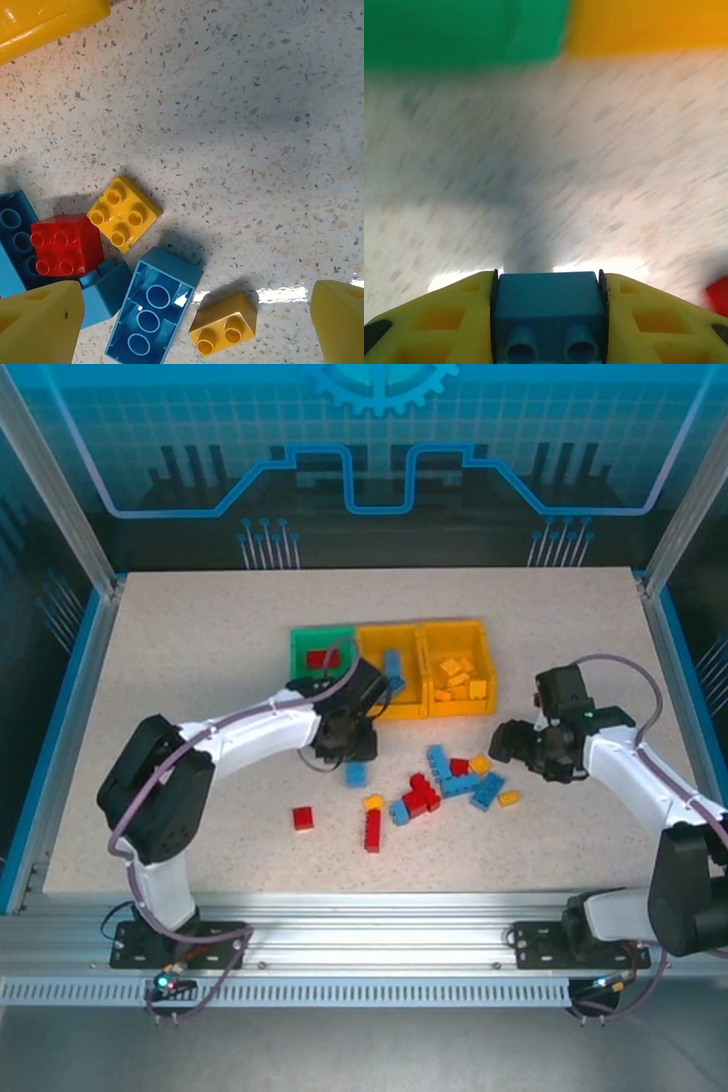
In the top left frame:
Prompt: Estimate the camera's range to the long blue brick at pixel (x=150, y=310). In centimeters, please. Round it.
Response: I'd say 15 centimeters.

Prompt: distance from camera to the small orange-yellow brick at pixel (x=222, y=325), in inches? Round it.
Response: Depth: 6 inches.

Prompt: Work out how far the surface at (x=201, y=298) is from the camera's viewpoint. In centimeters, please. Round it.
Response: Close to 17 centimeters.

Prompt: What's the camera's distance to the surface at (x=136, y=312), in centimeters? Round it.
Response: 17 centimeters or so.

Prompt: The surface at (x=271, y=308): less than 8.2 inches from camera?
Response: yes

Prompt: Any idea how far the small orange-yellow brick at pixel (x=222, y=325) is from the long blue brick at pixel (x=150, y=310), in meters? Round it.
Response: Roughly 0.04 meters.

